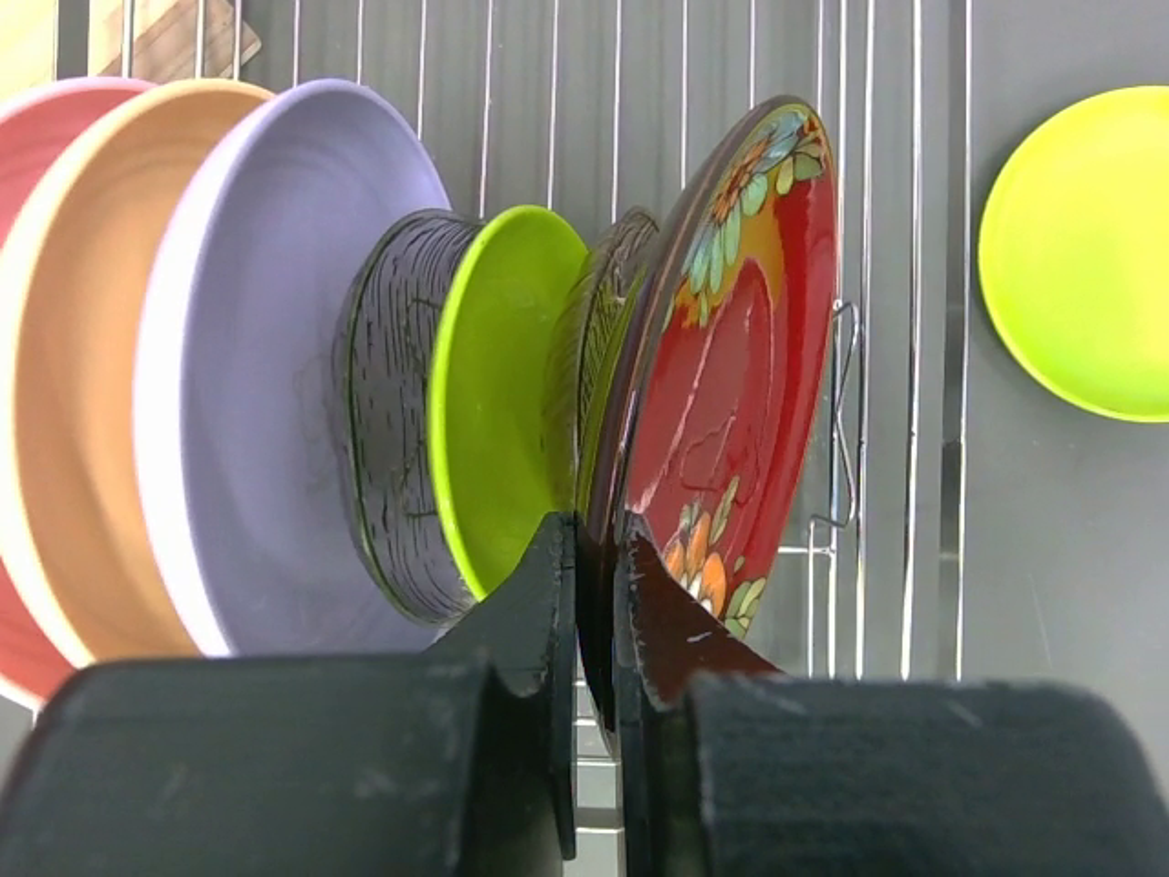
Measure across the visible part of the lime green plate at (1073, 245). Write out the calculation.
Physical size ≈ 13.4 cm
Edges: (1074, 105), (1074, 402)
Size in the image = 402 − 105 = 297 px
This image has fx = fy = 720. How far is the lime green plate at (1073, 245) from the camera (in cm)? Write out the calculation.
Depth = focal length × physical size / size in the image = 720 × 13.4 / 297 = 32.5 cm
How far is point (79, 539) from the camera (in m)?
0.158
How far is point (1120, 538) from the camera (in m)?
0.330
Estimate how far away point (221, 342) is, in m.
0.165
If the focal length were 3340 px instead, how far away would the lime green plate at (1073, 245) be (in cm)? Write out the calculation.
Depth = focal length × physical size / size in the image = 3340 × 13.4 / 297 = 150.7 cm
